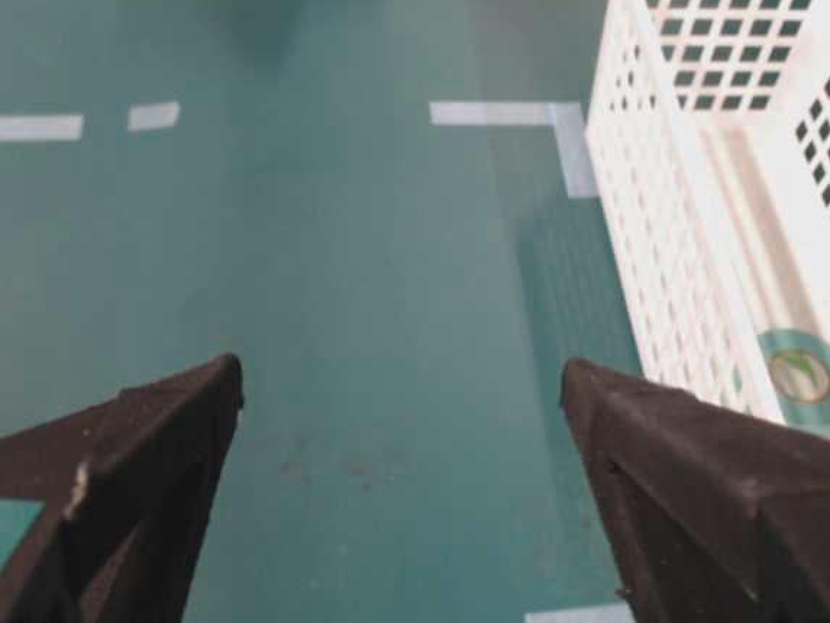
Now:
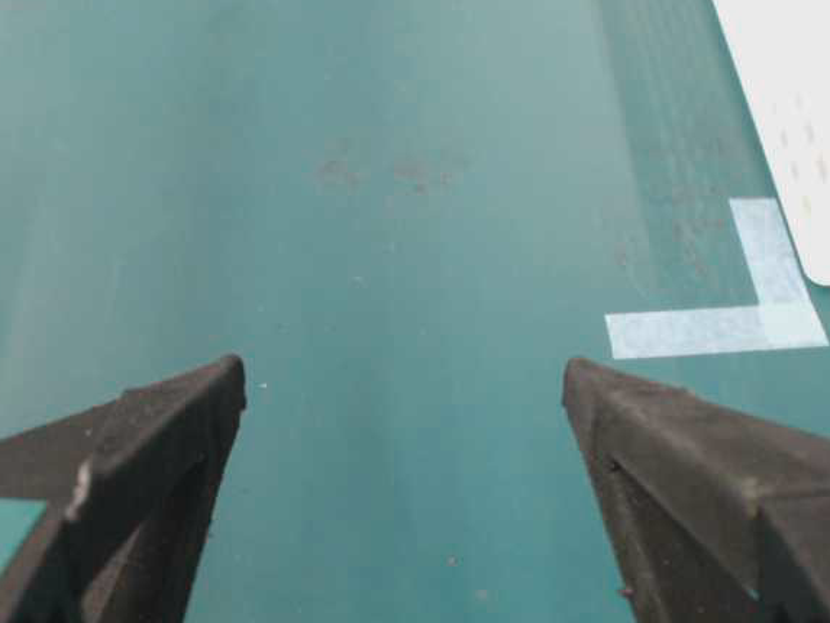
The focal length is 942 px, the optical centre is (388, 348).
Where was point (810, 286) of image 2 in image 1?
hidden
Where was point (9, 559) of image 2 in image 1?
on the gripper
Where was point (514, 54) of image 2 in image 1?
[448, 341]
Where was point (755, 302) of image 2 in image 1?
hidden
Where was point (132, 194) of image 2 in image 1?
hidden
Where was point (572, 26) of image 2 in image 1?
[499, 309]
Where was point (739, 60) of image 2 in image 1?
[642, 345]
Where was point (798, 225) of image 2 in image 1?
hidden
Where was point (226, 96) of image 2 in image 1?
hidden
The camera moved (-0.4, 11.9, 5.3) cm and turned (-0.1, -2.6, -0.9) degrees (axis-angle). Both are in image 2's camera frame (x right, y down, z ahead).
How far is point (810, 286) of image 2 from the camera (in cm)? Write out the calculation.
Same point in image 1: hidden, so can't triangulate
Depth by eye ≈ 32.9 cm
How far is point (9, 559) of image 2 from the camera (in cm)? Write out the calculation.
Same point in image 1: it moves with the camera, so can't triangulate
Depth by eye ≈ 8.0 cm
